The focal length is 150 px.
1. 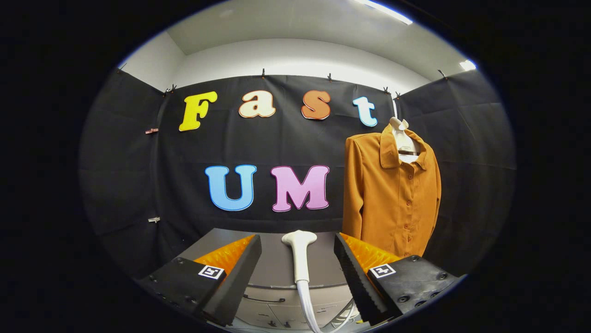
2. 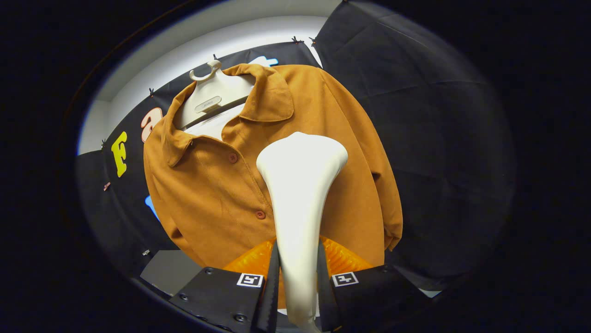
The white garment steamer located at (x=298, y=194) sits 118 mm from the camera.
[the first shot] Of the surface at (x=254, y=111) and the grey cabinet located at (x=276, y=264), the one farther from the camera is the surface at (x=254, y=111).
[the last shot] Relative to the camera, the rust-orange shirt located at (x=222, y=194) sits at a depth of 205 mm.
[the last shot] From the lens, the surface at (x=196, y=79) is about 179 mm away.
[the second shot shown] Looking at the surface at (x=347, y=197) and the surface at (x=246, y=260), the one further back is the surface at (x=347, y=197).
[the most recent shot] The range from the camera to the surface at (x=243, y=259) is 87 mm.
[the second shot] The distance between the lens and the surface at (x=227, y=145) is 186 mm.
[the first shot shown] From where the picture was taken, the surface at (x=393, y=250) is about 373 mm away.
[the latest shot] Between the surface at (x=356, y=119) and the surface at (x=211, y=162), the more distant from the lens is the surface at (x=356, y=119).
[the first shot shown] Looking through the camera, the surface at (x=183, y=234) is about 788 mm away.
